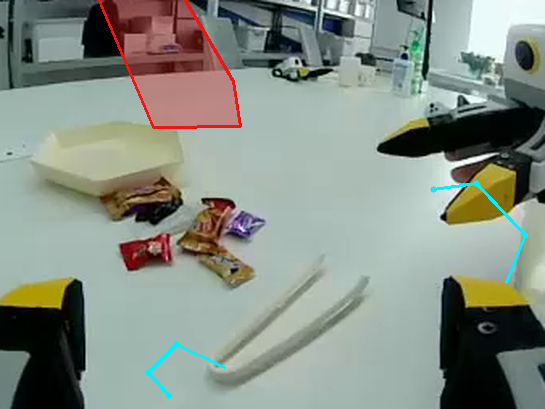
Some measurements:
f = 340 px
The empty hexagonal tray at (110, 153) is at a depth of 17.1 inches.
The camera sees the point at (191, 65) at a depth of 104.8 inches.
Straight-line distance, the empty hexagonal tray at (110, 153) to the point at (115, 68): 94.3 inches.
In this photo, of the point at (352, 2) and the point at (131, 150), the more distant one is the point at (352, 2).
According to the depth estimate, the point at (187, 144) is 20.6 inches from the camera.
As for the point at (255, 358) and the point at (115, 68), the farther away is the point at (115, 68).
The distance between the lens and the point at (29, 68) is 59.8 inches.
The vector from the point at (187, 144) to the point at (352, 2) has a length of 158.7 inches.
